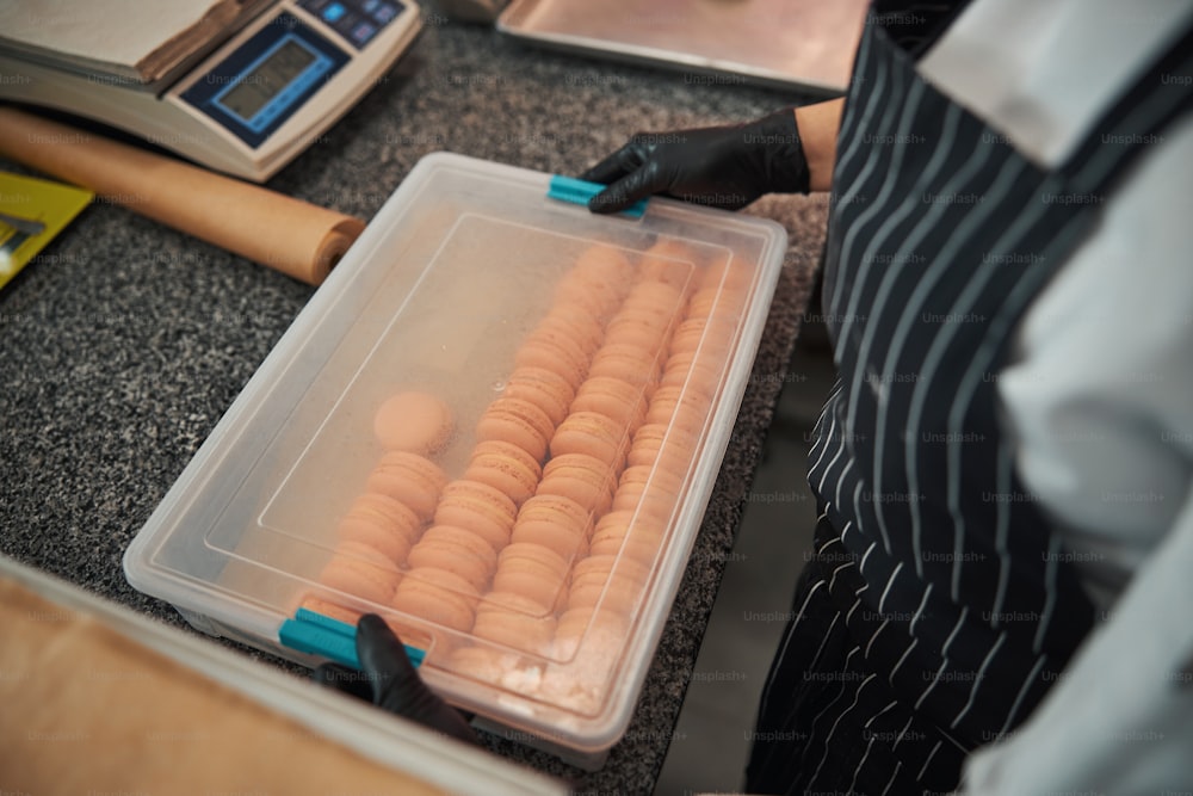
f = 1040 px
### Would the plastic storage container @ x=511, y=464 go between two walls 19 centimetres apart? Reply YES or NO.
NO.

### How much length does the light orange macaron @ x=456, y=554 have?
My estimate is 4.6 centimetres.

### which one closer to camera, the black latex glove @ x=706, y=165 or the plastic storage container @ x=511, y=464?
It looks like the plastic storage container is nearer.

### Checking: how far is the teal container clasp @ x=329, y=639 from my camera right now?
That's 53.2 centimetres.

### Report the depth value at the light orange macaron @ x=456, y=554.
Estimated at 56.5 centimetres.

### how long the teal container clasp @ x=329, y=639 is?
That's around 7.4 centimetres.

